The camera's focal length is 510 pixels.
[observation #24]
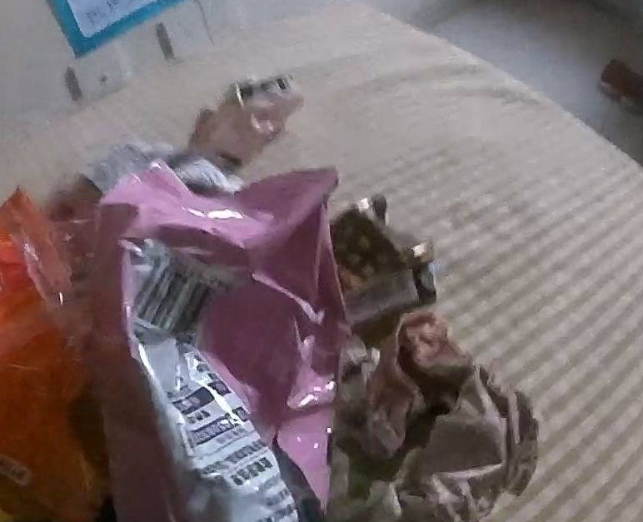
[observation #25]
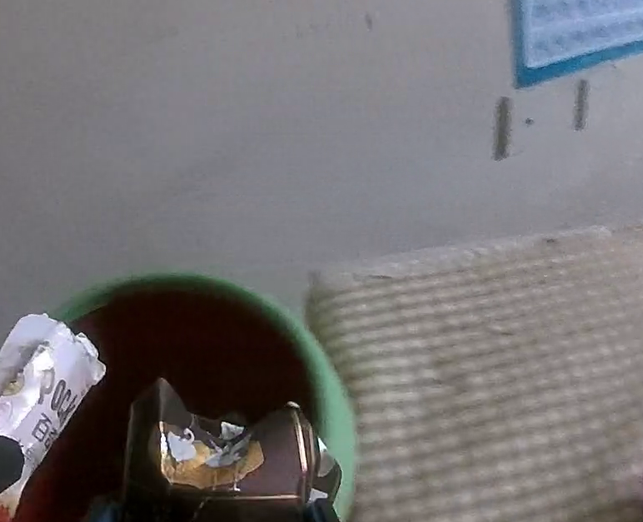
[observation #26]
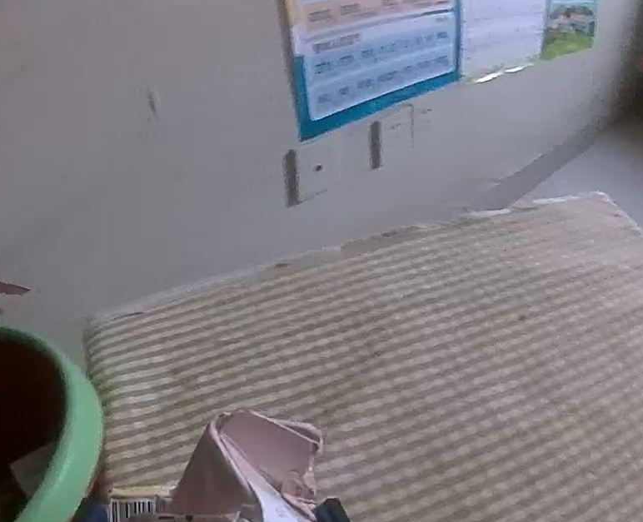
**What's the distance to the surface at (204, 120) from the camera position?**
approx. 584 mm

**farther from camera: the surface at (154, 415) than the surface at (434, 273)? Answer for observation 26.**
no

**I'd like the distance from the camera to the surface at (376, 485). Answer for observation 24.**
approx. 130 mm

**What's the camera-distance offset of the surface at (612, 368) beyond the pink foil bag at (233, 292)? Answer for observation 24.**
approx. 94 mm

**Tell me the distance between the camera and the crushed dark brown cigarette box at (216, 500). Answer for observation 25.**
approx. 94 mm

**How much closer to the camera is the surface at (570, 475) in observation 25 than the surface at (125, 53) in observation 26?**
256 mm

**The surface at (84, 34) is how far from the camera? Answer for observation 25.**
approx. 323 mm

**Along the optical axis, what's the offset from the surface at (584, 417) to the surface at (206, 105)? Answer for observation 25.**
approx. 174 mm

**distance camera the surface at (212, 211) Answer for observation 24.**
approx. 122 mm

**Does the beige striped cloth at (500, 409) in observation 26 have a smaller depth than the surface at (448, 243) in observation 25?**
yes

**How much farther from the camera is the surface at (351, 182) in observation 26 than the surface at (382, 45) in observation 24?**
403 mm

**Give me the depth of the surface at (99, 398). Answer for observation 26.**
approx. 316 mm

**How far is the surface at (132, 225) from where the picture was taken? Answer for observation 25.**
approx. 439 mm

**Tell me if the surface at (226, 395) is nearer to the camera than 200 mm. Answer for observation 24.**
yes

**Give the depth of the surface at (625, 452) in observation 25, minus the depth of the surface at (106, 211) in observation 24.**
114 mm

